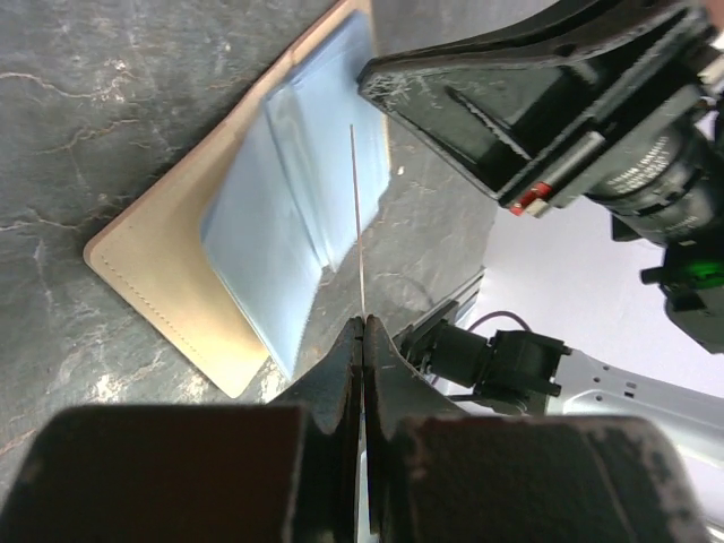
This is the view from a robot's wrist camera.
**Question:** Estimate the camera's range to the surface at (479, 251). Report lengths in metres. Just the number.
**Answer:** 0.685

**Question:** So how far away from us is the surface at (226, 445) in this picture in metres? Just the number.
**Answer:** 0.033

**Question:** From the camera's point of view, which is nearer: the surface at (365, 370) or the surface at (494, 382)?
**Answer:** surface at (365, 370)

**Question:** Need to know the nearer one: the surface at (690, 260) or the surface at (48, 238).
**Answer:** surface at (48, 238)

**Question:** What distance separates the surface at (259, 108) from the camera in metres? Just the number.
**Answer:** 0.157

